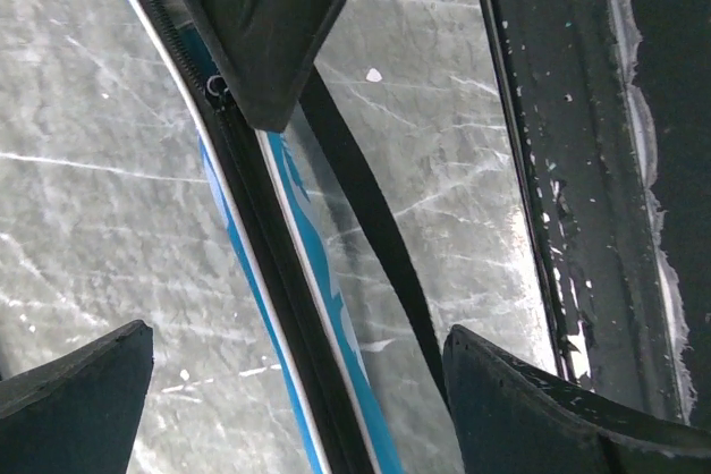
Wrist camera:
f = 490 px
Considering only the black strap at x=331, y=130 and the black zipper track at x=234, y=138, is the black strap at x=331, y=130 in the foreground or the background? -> the background
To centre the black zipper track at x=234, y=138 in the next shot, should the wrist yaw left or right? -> left
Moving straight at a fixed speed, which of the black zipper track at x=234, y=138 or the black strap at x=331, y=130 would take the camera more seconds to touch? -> the black strap
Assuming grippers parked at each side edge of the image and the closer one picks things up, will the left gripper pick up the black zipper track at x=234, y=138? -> yes
